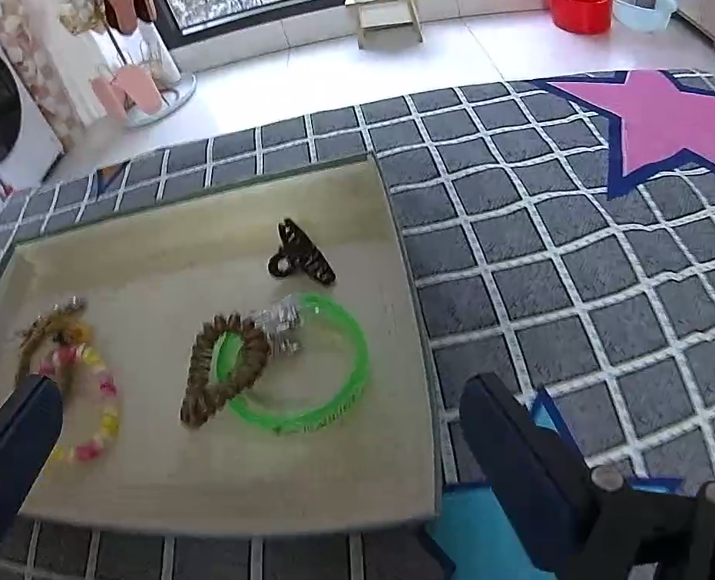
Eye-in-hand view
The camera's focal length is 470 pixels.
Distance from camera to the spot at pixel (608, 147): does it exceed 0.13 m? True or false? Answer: True
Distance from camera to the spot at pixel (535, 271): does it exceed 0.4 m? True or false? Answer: False
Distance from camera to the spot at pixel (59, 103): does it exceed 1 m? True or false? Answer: True
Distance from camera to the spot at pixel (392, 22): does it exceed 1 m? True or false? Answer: True
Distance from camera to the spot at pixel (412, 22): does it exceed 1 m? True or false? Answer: True
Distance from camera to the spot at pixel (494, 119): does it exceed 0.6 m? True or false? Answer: False
